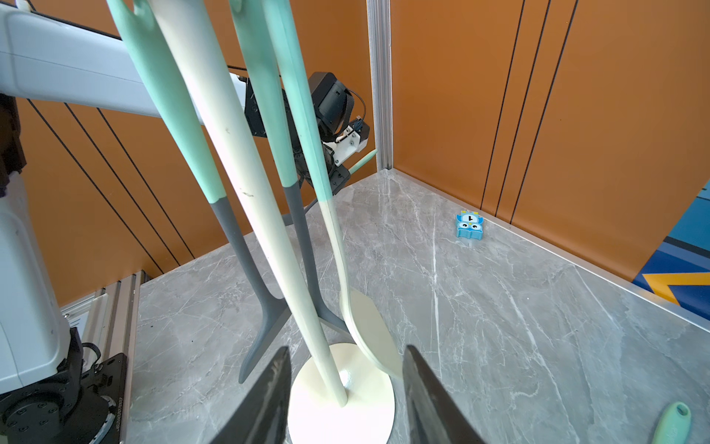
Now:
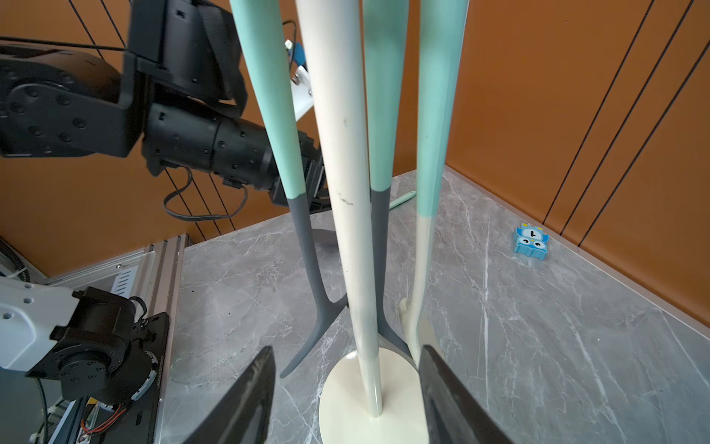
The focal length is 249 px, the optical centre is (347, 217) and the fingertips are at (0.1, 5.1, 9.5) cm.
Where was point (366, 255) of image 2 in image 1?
[280, 239]
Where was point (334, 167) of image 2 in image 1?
[229, 167]
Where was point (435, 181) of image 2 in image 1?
[320, 170]
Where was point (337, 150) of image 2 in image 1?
[227, 153]
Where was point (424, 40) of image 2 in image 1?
[279, 66]
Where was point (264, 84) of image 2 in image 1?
[167, 110]
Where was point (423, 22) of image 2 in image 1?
[276, 53]
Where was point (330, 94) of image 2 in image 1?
[210, 110]
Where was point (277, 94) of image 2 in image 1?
[182, 116]
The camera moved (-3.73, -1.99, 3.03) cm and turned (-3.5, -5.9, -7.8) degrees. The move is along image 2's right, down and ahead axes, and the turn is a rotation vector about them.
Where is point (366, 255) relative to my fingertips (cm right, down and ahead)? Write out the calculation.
Same point in image 1: (280, 239)
Lens distortion: small
With the camera's turn undone = (280, 239) rotated by (3.5, 5.9, 7.8) degrees = (306, 216)
Shift in x = 306 − 366 = -60 px
Pixels from centre = 306 − 347 = -41 px
Depth = (focal length × move right − pixels from centre × move ahead) ÷ shift = (249 × (-3.73) − (-41) × 3.03) ÷ (-60) = (-928.77 − (-124.23)) ÷ (-60) = -804.54 ÷ (-60) = 13.4 cm
Right of the camera = (x − centre x) × depth ÷ focal length = (366 − 347) × 13.4 ÷ 249 = 1.0 cm
Down from the camera = (y − centre y) × depth ÷ focal length = (255 − 217) × 13.4 ÷ 249 = 2.0 cm
Offset = (right, down, depth) − fingertips = (1.0, 2.0, 13.4) − (0.1, 5.1, 9.5) = (0.9, -3.1, 3.9) cm
Is that point where the fingertips would close? no
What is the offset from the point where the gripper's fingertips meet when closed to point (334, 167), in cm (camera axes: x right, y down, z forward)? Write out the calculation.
Same point in image 1: (229, 167)
Lens distortion: small
With the camera's turn undone = (229, 167) rotated by (3.5, 5.9, 7.8) degrees = (266, 140)
Shift in x = 266 − 334 = -68 px
Pixels from centre = 266 − 347 = -81 px
Depth = (focal length × move right − pixels from centre × move ahead) ÷ shift = (249 × (-3.73) − (-81) × 3.03) ÷ (-68) = (-928.77 − (-245.43)) ÷ (-68) = -683.34 ÷ (-68) = 10.0 cm
Right of the camera = (x − centre x) × depth ÷ focal length = (334 − 347) × 10.0 ÷ 249 = -0.5 cm
Down from the camera = (y − centre y) × depth ÷ focal length = (167 − 217) × 10.0 ÷ 249 = -2.0 cm
Offset = (right, down, depth) − fingertips = (-0.5, -2.0, 10.0) − (0.1, 5.1, 9.5) = (-0.6, -7.1, 0.5) cm
Is that point where the fingertips would close? no
